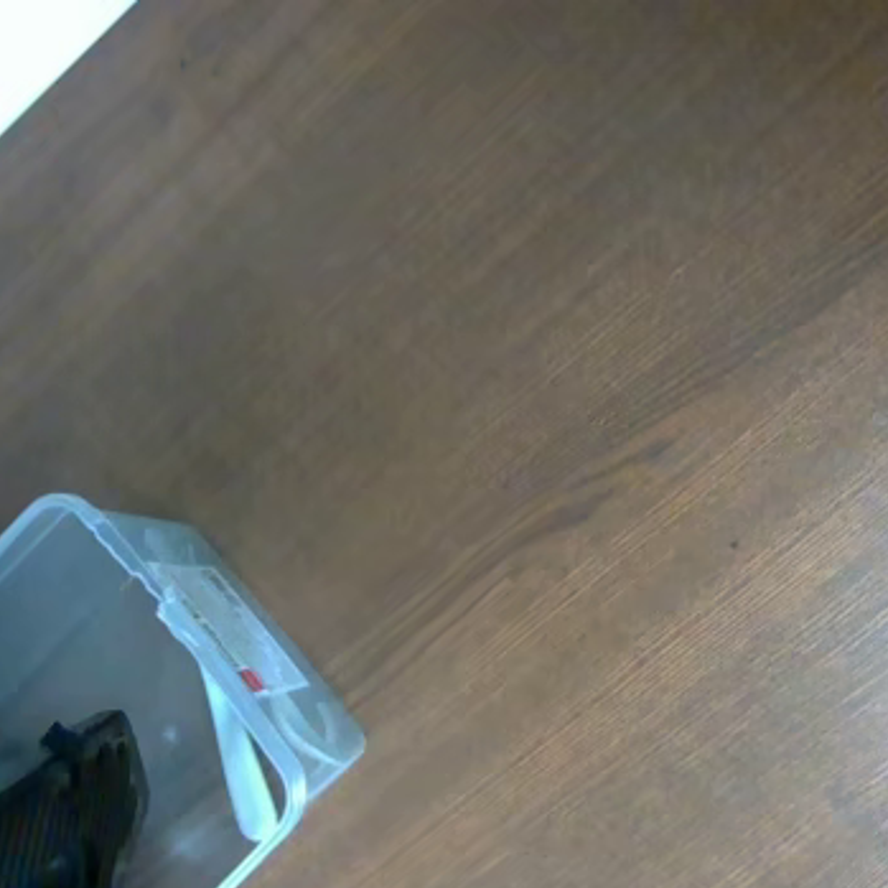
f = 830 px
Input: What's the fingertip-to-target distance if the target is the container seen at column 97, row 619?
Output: 447 millimeters.
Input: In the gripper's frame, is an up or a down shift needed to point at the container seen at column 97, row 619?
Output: Down.
